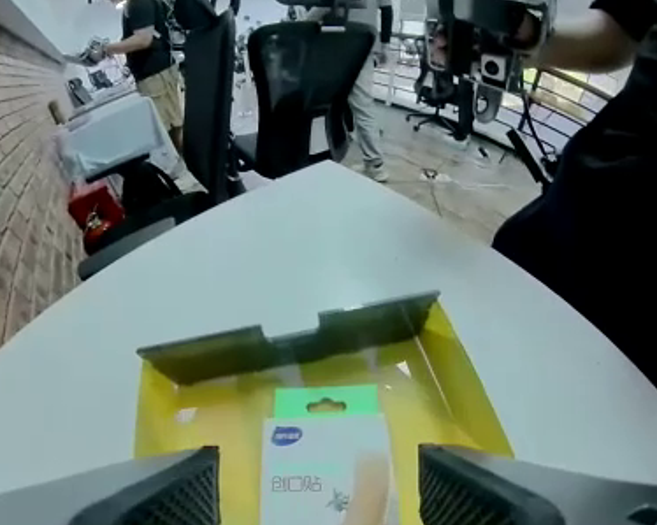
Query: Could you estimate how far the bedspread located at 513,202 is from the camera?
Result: The camera can't see the bedspread from here.
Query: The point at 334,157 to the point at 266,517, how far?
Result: Looks like 1.32 meters.
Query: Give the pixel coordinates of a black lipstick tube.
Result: This image doesn't seem to have a black lipstick tube in it.
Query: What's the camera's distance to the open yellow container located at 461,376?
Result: Roughly 0.15 meters.
